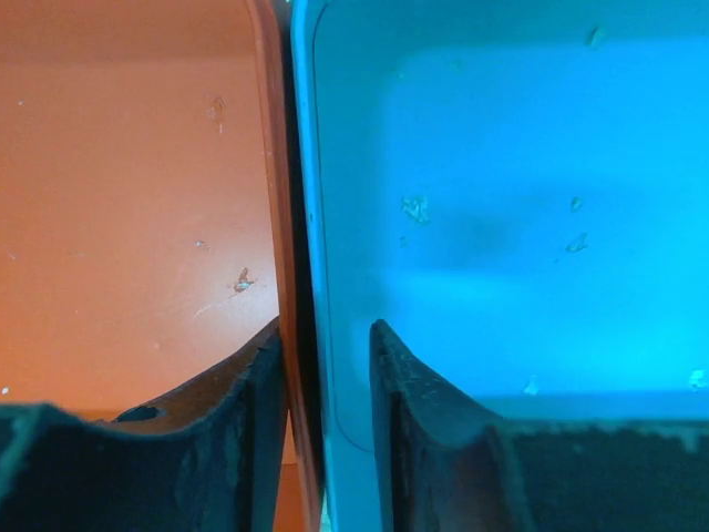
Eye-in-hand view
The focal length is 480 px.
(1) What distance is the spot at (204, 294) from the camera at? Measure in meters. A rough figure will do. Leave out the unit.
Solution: 0.19
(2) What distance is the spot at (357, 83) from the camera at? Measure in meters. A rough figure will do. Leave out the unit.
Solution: 0.16
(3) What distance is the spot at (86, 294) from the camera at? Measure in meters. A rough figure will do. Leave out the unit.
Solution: 0.19
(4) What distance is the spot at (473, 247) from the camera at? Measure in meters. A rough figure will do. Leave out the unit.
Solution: 0.18
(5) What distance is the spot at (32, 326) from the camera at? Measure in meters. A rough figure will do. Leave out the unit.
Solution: 0.19
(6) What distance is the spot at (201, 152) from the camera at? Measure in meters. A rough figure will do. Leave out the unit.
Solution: 0.17
